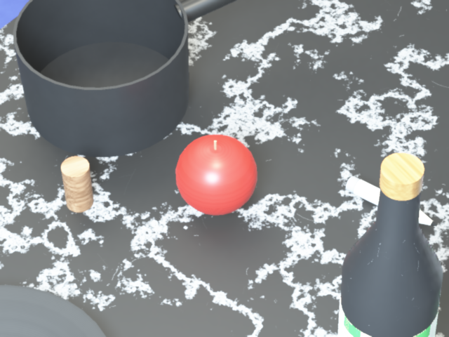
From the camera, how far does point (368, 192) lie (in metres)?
1.431

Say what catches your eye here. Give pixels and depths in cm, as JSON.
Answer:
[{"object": "pot", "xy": [106, 60], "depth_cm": 157.4}]

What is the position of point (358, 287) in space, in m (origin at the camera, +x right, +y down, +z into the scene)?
(0.099, 0.088, 1.127)

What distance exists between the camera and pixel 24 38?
150.7 centimetres

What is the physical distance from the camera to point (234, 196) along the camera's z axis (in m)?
1.392

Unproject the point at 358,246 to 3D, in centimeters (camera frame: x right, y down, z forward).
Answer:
(10.0, 5.8, 113.0)

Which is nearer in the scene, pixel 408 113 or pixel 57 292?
pixel 57 292

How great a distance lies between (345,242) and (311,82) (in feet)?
0.702

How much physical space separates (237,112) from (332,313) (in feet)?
0.872

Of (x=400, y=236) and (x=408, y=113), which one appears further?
(x=408, y=113)

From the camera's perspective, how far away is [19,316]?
1.340 metres

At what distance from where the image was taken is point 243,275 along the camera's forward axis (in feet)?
4.538

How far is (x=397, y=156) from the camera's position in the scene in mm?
1069

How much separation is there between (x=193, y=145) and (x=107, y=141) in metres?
0.105

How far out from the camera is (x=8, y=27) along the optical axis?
1617 mm

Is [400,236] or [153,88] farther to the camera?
[153,88]

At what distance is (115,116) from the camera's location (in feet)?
4.737

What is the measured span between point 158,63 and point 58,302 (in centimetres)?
33.3
